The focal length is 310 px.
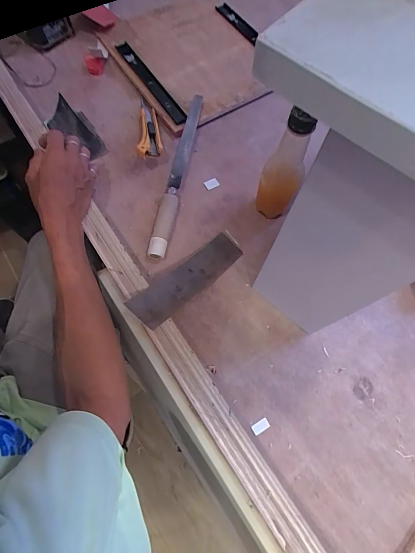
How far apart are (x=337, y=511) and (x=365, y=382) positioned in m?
0.159

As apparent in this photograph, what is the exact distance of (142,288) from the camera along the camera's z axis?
421 mm

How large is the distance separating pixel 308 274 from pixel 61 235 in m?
0.305

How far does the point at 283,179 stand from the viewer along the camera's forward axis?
1.440ft

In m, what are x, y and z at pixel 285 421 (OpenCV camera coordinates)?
(0.102, 0.190, 0.406)

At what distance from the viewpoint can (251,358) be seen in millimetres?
433

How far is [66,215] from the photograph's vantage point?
1.352ft

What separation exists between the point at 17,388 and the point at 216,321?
290 millimetres

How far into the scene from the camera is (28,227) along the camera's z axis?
77.2 centimetres

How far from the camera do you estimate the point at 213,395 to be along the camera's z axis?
0.376 metres

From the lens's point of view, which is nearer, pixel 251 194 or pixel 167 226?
pixel 167 226

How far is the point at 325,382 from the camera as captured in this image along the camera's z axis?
42.5cm

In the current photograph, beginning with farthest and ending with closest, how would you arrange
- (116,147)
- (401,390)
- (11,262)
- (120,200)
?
(11,262), (116,147), (120,200), (401,390)

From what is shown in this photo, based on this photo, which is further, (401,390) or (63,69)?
(63,69)

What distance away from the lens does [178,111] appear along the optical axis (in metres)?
0.575

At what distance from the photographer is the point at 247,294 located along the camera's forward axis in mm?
470

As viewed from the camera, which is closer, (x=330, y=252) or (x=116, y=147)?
(x=330, y=252)

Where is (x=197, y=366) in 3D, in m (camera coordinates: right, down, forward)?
(-0.013, 0.113, 0.388)

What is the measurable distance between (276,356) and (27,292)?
0.397 m

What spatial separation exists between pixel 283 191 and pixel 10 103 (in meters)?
0.475

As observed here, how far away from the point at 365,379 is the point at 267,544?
0.234 metres

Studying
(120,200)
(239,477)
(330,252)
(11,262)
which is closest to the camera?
(330,252)

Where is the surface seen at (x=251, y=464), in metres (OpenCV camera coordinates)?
(0.050, 0.213, 0.352)
